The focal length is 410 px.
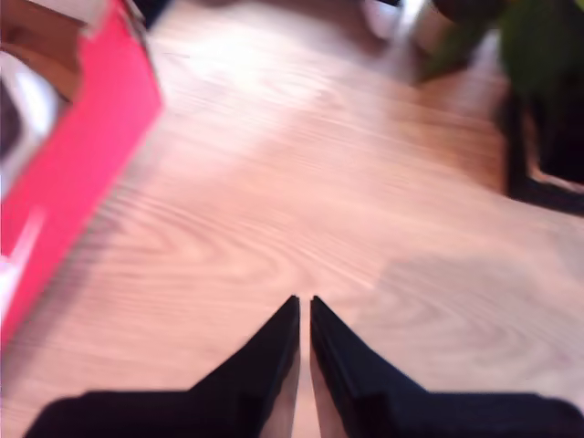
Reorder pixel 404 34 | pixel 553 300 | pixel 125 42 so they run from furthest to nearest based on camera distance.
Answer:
pixel 404 34 > pixel 553 300 > pixel 125 42

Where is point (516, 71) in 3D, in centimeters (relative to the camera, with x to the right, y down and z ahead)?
(13.3, -9.0, 25.3)

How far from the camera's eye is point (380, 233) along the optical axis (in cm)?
30.1

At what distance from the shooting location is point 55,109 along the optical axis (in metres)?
0.220

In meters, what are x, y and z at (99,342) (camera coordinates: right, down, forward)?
(-0.123, 0.077, 0.259)

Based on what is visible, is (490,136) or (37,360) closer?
(37,360)

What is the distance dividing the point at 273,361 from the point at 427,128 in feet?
0.954

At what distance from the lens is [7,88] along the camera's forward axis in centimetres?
21.2

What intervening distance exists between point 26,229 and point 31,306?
64 mm

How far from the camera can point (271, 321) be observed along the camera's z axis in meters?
0.110

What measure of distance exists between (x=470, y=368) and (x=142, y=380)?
207 mm

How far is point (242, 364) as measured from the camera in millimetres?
88

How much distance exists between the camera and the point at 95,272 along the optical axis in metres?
0.275

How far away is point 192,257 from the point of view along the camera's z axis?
0.930 ft

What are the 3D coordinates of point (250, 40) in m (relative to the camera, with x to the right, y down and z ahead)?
(-0.040, -0.152, 0.354)

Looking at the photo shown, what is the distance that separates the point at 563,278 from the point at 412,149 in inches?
5.64

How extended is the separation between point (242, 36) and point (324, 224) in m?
0.182

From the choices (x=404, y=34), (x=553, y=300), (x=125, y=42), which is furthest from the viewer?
(x=404, y=34)

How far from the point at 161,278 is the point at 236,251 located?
0.171 feet

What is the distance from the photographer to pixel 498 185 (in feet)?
1.061

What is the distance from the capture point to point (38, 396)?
0.804ft

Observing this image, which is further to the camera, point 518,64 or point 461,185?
point 461,185
